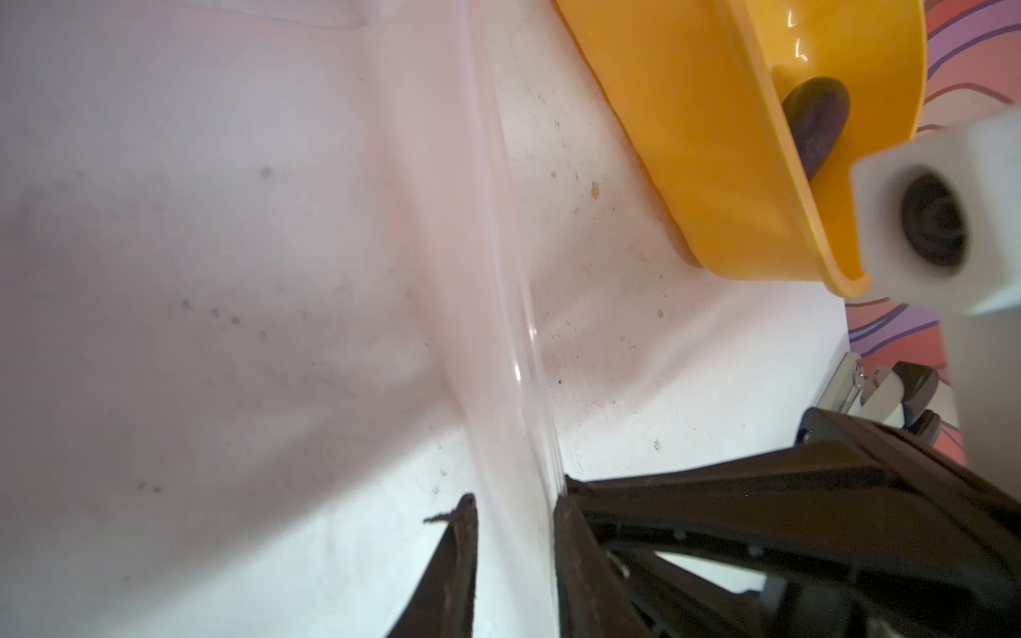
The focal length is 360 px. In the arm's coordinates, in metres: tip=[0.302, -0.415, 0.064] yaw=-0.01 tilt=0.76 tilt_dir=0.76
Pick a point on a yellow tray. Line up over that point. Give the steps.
Yellow tray: at (696, 65)
Spot straight below the gripper: (445, 461)
Error right in the picture ≈ 0.079 m
Error up in the picture ≈ 0.140 m
Picture right, in the arm's axes = (cos(yaw), sin(yaw)) = (cos(-0.01), sin(-0.01)) = (1.000, -0.010)
Picture up, in the arm's axes = (-sin(yaw), cos(yaw)) = (0.010, 1.000)
Move = error right × picture right + error up × picture up = 0.079 × (1.000, -0.010) + 0.140 × (0.010, 1.000) = (0.080, 0.139) m
New position = tip + move = (0.302, -0.415) + (0.080, 0.139) = (0.382, -0.276) m
Distance to move = √(0.080² + 0.139²) = 0.160 m
Already lined up (within 0.02 m)? 0.160 ≥ 0.02, so no
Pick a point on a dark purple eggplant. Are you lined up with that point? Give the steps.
Dark purple eggplant: at (817, 105)
Spot straight below the gripper: (445, 461)
Error right in the picture ≈ 0.245 m
Error up in the picture ≈ 0.184 m
Picture right, in the arm's axes = (cos(yaw), sin(yaw)) = (cos(-0.01), sin(-0.01)) = (1.000, -0.010)
Picture up, in the arm's axes = (-sin(yaw), cos(yaw)) = (0.010, 1.000)
Move = error right × picture right + error up × picture up = 0.245 × (1.000, -0.010) + 0.184 × (0.010, 1.000) = (0.247, 0.182) m
New position = tip + move = (0.302, -0.415) + (0.247, 0.182) = (0.549, -0.233) m
Distance to move = √(0.247² + 0.182²) = 0.307 m
Lined up (within 0.02 m)? 0.307 ≥ 0.02, so no
